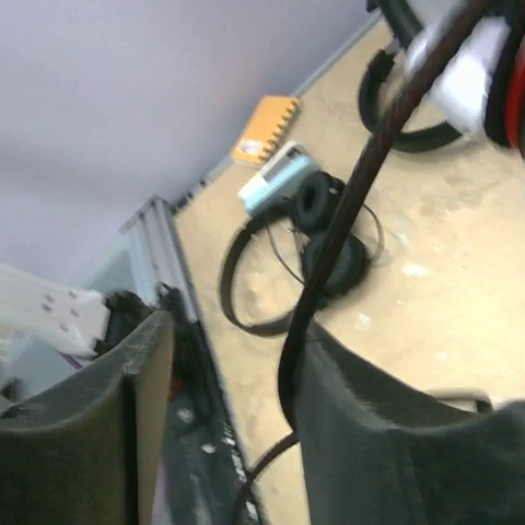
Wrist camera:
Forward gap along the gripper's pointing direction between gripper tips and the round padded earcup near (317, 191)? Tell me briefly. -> The round padded earcup near (317, 191) is 293 mm ahead.
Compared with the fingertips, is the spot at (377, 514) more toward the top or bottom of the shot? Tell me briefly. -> The spot at (377, 514) is closer to the bottom edge than the fingertips.
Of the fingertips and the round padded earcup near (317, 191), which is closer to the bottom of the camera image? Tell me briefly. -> The fingertips are closer to the bottom edge than the round padded earcup near (317, 191).
